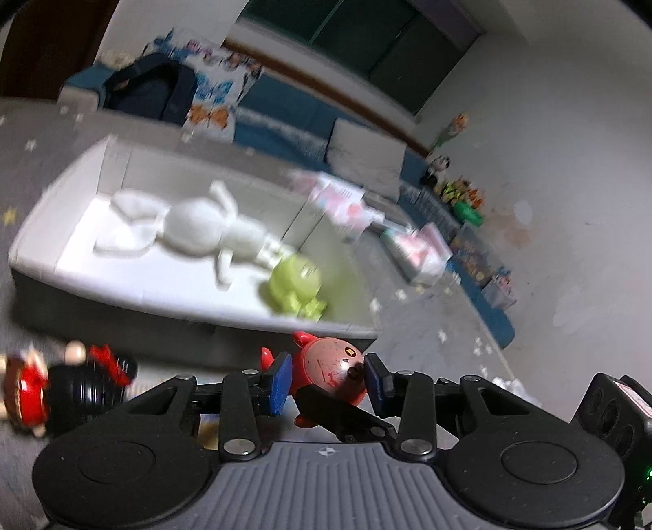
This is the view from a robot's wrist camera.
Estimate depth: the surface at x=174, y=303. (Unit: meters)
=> About 0.160 m.
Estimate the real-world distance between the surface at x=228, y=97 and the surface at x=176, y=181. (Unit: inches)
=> Estimated: 54.8 in.
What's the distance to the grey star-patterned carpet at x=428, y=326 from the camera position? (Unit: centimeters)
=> Around 46.1 cm.
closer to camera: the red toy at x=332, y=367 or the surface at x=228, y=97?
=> The red toy at x=332, y=367, by the look of it.
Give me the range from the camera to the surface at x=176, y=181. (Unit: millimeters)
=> 282 mm or so.
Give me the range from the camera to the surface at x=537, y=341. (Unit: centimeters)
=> I'd say 166.4 cm.
